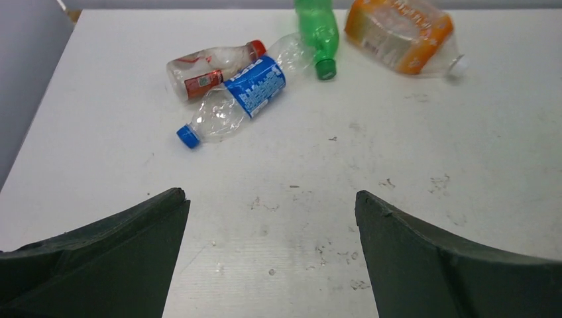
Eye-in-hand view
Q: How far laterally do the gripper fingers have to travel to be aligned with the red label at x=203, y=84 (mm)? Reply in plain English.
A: Approximately 105 millimetres to the left.
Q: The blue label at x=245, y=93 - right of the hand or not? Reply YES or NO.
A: NO
